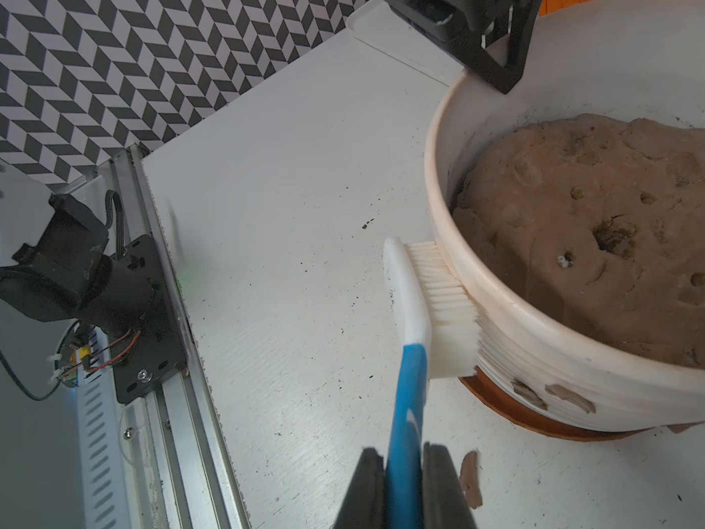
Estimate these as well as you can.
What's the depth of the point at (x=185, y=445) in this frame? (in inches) 12.2
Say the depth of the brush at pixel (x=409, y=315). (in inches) 4.7
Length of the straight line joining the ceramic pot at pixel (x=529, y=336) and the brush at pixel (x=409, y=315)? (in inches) 1.7
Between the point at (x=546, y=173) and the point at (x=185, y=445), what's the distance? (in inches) 13.7
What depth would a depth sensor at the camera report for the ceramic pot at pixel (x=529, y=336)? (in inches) 4.5
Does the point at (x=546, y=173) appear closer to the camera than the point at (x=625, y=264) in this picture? No.
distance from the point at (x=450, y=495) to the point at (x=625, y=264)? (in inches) 5.8
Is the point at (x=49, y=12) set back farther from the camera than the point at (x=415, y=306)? Yes.
